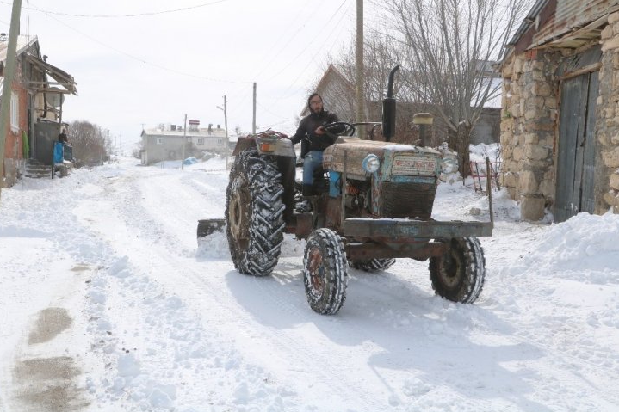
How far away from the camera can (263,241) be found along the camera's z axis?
19.7 feet

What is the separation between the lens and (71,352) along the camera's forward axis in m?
3.98

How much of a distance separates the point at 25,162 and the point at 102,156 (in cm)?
4800

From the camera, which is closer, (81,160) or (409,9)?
(409,9)

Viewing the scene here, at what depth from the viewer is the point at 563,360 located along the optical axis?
4027 mm

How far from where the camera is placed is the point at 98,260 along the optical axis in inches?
273

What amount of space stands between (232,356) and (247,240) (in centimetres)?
263

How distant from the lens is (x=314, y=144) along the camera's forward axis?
628 cm

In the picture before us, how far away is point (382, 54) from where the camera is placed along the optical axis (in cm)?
1868

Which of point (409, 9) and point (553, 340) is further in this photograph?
point (409, 9)

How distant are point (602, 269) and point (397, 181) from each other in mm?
2658

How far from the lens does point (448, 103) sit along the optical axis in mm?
15860

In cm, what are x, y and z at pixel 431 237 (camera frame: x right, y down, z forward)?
(104, 27, 488)

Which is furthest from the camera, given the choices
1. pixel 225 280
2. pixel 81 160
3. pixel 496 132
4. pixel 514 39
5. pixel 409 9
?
pixel 81 160

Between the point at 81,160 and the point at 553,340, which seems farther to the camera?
the point at 81,160

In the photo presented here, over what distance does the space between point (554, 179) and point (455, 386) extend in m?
7.79

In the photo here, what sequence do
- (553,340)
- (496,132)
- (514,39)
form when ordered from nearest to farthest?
(553,340) → (514,39) → (496,132)

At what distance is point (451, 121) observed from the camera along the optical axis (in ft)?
54.1

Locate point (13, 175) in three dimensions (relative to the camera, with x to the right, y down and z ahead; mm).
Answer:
(-9122, -928, 17560)

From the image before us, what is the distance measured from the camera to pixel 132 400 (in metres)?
3.24

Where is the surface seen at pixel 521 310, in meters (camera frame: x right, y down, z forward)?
(1.96, 0.96, 5.30)

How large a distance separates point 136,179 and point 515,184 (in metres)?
16.5

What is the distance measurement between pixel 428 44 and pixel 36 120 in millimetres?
16909
